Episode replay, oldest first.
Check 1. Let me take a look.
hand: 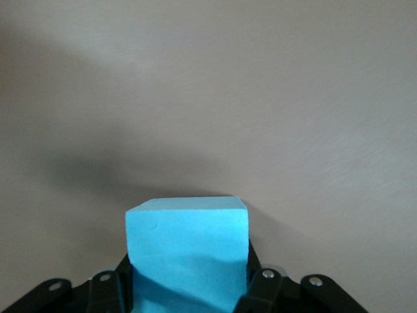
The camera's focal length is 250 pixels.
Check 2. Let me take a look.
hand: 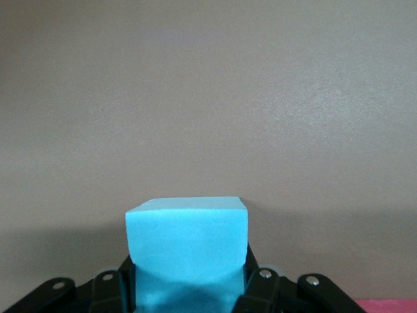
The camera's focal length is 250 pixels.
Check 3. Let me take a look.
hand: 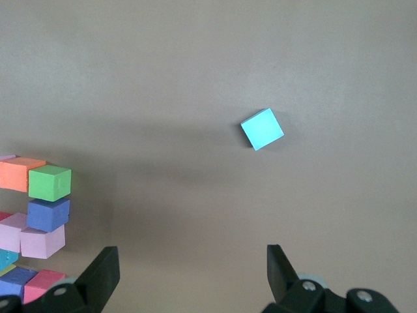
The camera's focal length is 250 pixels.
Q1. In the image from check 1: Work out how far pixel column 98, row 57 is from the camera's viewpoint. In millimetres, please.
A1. 201 millimeters, roughly.

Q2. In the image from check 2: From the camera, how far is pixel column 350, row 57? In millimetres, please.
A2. It's about 184 millimeters away.

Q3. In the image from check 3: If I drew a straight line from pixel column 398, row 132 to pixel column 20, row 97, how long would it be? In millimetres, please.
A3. They're about 818 millimeters apart.

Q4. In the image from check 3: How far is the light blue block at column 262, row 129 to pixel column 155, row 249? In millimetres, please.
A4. Just about 377 millimeters.

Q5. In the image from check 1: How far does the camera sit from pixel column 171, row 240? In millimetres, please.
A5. I'd estimate 118 millimeters.

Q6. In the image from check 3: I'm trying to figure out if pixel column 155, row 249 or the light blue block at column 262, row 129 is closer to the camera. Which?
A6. Going with the light blue block at column 262, row 129.

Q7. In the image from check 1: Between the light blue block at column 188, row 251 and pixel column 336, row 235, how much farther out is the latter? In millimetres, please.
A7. By about 62 millimeters.

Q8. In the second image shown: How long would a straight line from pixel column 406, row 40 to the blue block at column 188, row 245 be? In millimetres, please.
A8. They're about 210 millimeters apart.

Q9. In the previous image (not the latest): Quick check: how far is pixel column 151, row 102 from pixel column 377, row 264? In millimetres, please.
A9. Close to 199 millimeters.

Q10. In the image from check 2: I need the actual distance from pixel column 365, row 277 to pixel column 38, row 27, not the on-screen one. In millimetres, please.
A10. Around 308 millimeters, point to point.

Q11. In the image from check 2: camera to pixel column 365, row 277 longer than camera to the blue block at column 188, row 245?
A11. Yes.

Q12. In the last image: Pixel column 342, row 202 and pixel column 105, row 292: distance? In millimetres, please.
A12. Roughly 530 millimeters in a straight line.

